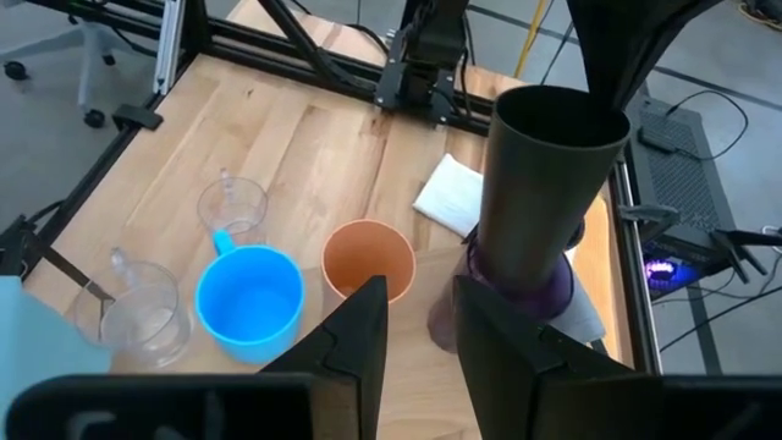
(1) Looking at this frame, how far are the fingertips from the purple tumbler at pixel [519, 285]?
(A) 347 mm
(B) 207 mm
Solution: (B)
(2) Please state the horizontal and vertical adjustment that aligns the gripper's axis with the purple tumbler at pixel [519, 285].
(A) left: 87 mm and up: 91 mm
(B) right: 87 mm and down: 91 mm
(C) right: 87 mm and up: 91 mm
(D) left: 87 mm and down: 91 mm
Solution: (B)
